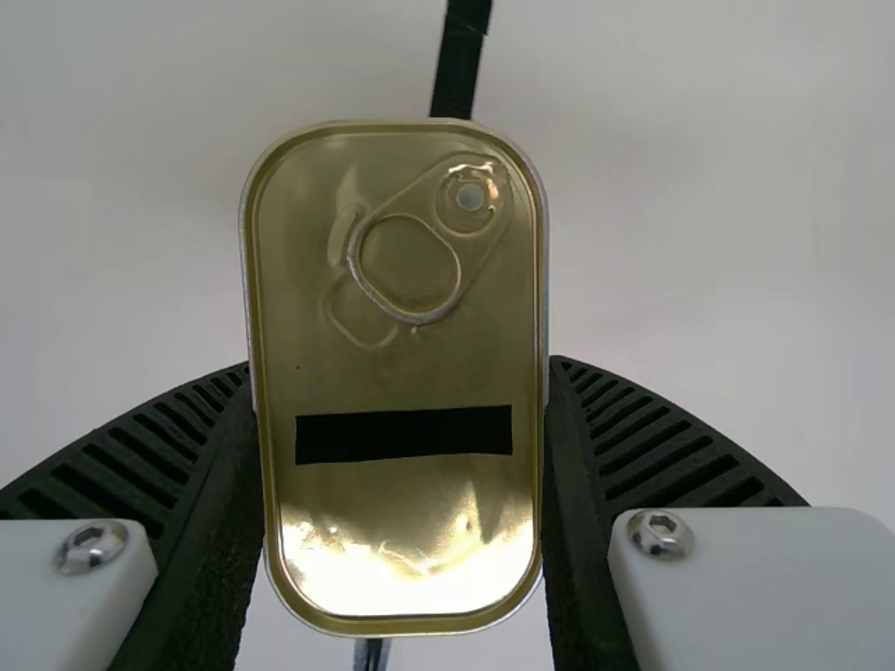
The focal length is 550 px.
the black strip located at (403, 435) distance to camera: 10.4 cm
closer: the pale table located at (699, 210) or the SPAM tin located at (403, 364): The SPAM tin
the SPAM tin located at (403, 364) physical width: 5.5 cm
